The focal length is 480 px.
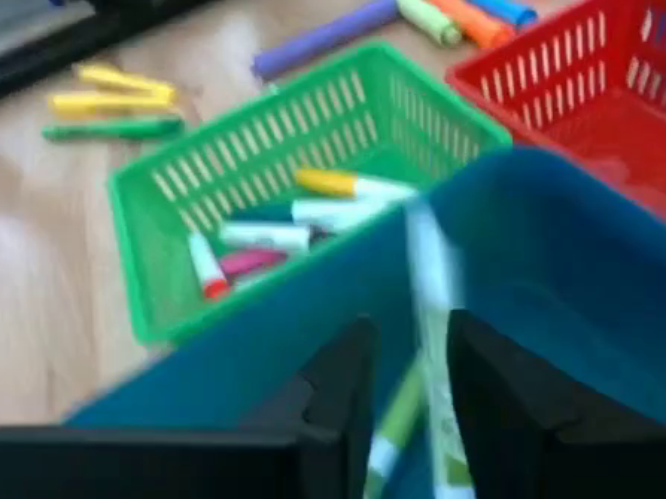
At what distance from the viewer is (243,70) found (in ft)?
1.27

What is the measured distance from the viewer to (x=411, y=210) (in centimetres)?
15.2

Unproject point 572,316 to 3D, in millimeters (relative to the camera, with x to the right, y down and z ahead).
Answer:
(93, 26, 183)

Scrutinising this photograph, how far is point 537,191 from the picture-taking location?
16.4cm

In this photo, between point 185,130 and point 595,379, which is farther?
point 185,130

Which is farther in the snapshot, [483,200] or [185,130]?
[185,130]

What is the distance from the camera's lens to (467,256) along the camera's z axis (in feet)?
0.59

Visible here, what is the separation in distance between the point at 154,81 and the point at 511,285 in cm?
34.9

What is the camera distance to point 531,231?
17.9 cm

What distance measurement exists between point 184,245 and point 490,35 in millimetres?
228

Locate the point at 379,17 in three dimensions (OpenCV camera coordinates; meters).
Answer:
(0.035, -0.173, 0.362)

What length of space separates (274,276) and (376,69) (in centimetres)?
14.3

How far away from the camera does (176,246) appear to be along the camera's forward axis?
241 millimetres

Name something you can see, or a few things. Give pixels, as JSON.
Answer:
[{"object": "white-and-green marker", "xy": [431, 350]}]

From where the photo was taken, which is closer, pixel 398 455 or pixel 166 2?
pixel 398 455

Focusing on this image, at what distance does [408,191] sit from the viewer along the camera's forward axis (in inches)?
9.34

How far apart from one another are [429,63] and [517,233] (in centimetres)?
18.7

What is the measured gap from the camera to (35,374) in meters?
0.25
